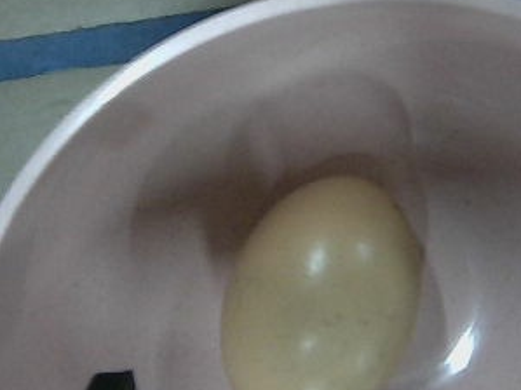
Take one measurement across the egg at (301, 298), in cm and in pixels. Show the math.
Real span ≈ 4.2 cm
Endpoints: (233, 275), (409, 336)
Apparent span = √((409 - 233)² + (336 - 275)²) = 186 px
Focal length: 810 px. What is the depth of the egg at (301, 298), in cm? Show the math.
Depth = focal length × real span / apparent span = 810 × 4.2 / 186 = 18.3 cm
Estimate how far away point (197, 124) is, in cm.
17.7
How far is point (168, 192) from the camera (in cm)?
18.6
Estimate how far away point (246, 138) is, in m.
0.191
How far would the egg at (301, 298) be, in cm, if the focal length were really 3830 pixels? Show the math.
Depth = focal length × real span / apparent span = 3830 × 4.2 / 186 = 86.5 cm
